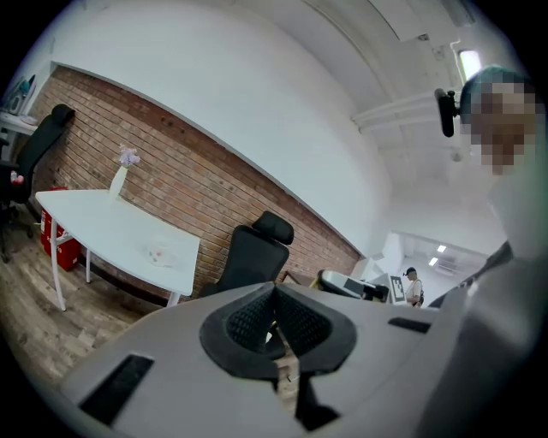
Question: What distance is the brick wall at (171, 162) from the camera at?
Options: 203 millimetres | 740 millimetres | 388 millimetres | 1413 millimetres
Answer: 740 millimetres

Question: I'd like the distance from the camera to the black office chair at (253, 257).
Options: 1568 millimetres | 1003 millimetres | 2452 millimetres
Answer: 1003 millimetres

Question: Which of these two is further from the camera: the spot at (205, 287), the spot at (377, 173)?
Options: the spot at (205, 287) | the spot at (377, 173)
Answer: the spot at (377, 173)

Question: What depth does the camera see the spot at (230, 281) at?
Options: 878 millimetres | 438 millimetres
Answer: 878 millimetres

